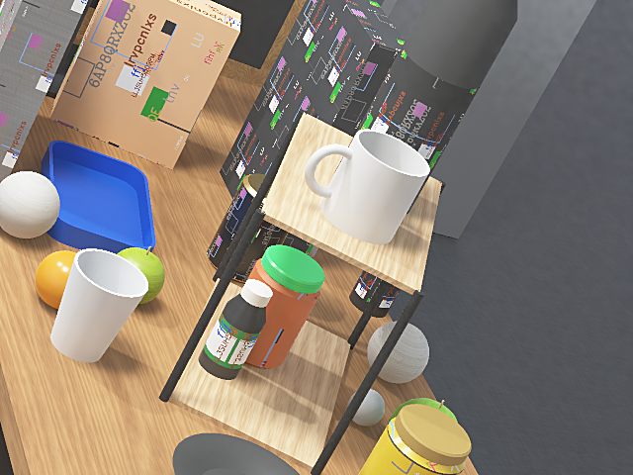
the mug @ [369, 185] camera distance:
178 cm
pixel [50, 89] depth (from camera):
231 cm
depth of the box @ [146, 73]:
224 cm
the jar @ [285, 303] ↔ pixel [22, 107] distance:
37 cm
